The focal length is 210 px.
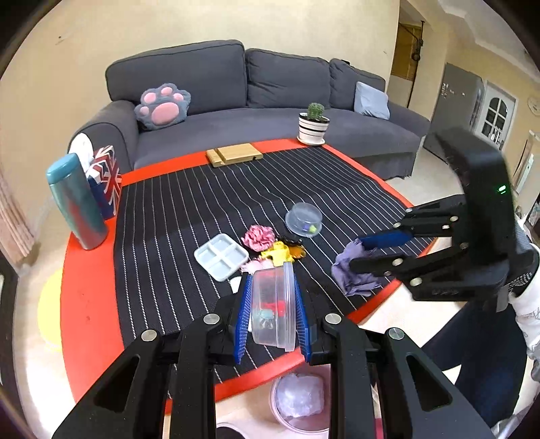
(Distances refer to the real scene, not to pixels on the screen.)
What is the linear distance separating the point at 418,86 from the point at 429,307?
349.7 centimetres

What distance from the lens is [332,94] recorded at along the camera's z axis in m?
1.26

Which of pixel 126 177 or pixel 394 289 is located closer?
pixel 394 289

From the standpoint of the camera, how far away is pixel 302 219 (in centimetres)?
31.1

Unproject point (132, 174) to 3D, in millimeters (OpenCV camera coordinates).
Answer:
(-354, -137, 425)

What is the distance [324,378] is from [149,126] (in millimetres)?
1220

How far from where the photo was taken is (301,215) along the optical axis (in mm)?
316

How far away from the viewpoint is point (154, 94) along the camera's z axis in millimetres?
702

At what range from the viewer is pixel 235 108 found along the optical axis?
108.4cm

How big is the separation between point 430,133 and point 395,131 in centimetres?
223.9

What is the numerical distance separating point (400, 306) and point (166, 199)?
938 mm

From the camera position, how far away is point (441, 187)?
64.42 inches

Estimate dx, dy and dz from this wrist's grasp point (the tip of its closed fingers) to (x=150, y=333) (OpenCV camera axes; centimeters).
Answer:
(-4.8, 0.7, -6.6)

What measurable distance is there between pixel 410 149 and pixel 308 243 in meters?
1.62

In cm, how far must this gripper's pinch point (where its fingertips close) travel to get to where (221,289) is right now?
13.8

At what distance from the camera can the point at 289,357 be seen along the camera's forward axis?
0.19 metres

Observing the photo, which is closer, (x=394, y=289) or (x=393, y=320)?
(x=394, y=289)

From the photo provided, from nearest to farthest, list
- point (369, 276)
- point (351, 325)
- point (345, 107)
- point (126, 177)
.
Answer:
point (351, 325) → point (369, 276) → point (126, 177) → point (345, 107)

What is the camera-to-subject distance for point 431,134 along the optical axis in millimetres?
2382

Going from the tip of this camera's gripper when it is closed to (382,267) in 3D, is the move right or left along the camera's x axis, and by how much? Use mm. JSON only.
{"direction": "right", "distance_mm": 93}

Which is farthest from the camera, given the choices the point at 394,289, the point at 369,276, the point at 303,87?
the point at 303,87

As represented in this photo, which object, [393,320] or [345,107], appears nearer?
[393,320]

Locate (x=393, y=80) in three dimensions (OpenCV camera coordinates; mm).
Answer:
(2106, -2580, 2470)

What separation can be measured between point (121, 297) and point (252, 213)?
0.24 m

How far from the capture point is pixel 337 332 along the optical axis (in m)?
0.07

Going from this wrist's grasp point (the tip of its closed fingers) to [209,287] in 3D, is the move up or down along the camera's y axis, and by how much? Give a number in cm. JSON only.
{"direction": "down", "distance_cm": 3.9}

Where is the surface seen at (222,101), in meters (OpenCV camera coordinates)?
(-0.288, -0.727, 1.006)
